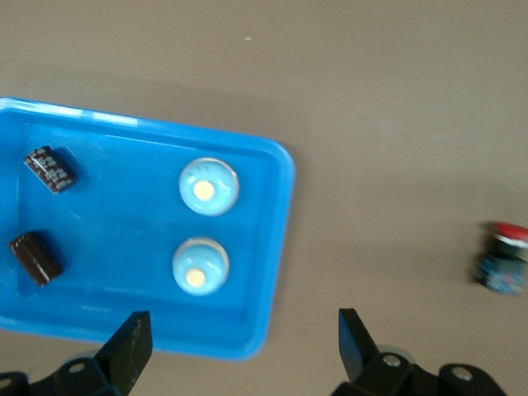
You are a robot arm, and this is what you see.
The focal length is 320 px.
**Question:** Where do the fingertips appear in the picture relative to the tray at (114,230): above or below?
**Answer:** below

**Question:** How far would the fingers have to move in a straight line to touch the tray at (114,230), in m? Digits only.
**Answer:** 0.270

